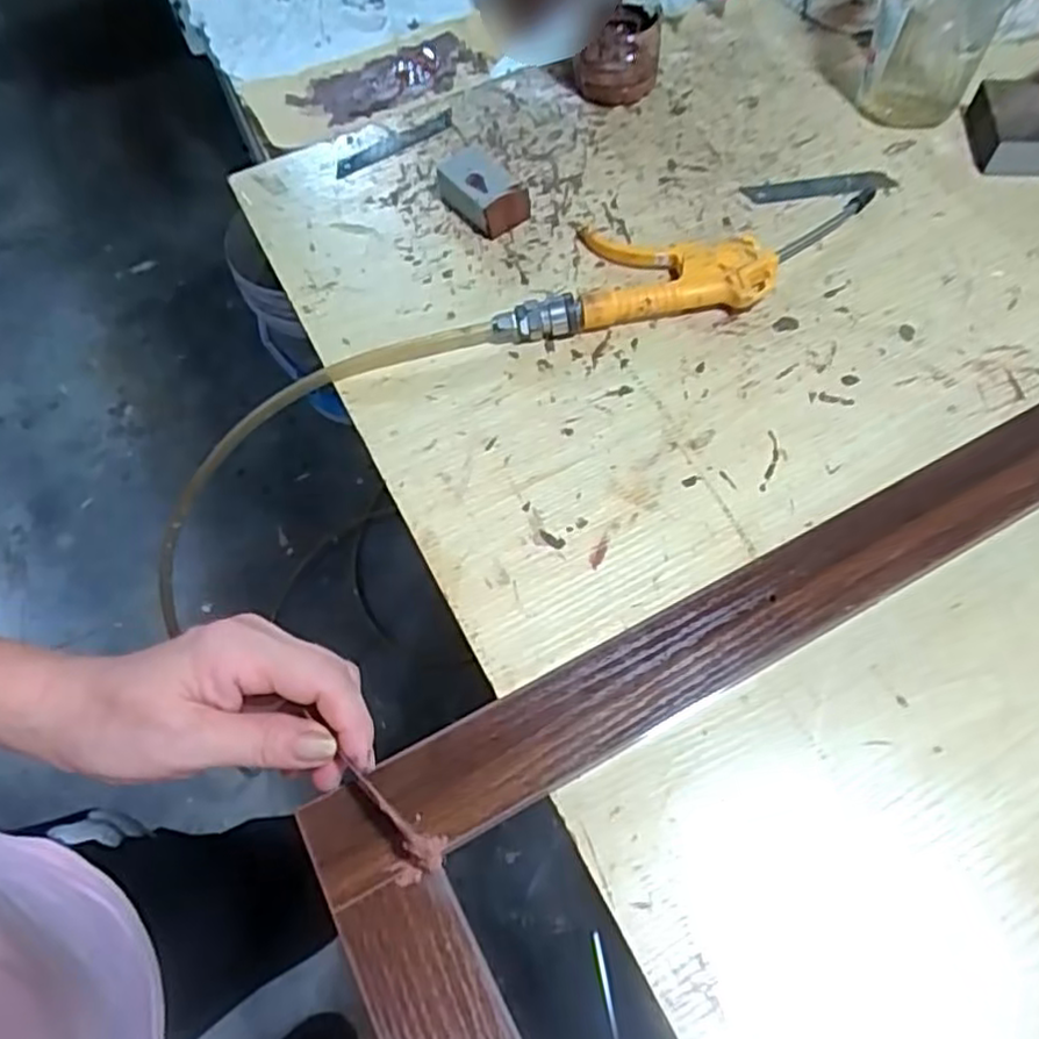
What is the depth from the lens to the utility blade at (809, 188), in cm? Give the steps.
Opposite edges: (744, 196), (893, 179)
Physical size across the view ≈ 10.1 cm
Size in the image = √((893 − 744)² + (196 − 179)²) = 150 px
Focal length ≈ 780 px
Distance = focal length × physical size / size in the image = 780 × 10.1 / 150 = 52.5 cm
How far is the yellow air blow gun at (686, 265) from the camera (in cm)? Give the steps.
Opposite edges: (491, 334), (874, 189)
Physical size across the view ≈ 25.3 cm
Size in the image = √((874 − 491)² + (334 − 189)²) = 410 px
Distance = focal length × physical size / size in the image = 780 × 25.3 / 410 = 48.1 cm
